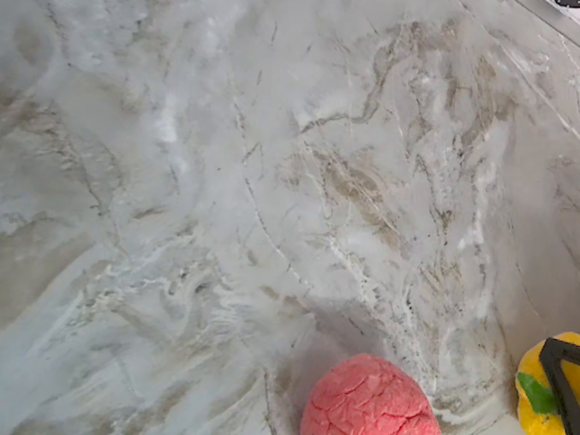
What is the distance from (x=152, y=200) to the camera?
11.48 inches

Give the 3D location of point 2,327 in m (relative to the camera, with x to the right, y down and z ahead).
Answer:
(-0.098, 0.037, 0.263)

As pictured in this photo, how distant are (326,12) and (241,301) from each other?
16.2 cm

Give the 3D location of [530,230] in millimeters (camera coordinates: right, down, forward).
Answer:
(176, 11, 400)

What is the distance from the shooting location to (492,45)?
410mm

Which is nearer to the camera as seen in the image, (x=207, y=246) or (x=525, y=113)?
(x=207, y=246)

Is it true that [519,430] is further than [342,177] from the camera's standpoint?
Yes

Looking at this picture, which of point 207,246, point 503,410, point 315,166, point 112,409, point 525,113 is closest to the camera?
point 112,409

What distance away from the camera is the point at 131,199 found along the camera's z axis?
11.35 inches

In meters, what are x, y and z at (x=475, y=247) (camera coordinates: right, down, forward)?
(0.124, 0.020, 0.373)

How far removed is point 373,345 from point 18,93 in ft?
0.637

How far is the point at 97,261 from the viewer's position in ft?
0.917

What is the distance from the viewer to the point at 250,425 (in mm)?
295

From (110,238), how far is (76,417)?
0.067 m

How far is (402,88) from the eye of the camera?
0.364 m

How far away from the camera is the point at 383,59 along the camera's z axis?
0.360 m

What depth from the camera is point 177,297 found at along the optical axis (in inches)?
11.44

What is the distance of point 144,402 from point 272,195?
103 mm

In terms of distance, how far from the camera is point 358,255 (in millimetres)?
333

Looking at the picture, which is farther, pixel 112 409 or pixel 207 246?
pixel 207 246

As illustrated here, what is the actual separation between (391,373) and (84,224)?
0.477 feet

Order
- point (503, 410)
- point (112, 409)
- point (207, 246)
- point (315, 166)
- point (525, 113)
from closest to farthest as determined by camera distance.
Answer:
point (112, 409) < point (207, 246) < point (315, 166) < point (503, 410) < point (525, 113)

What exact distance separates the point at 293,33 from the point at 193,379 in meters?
0.174
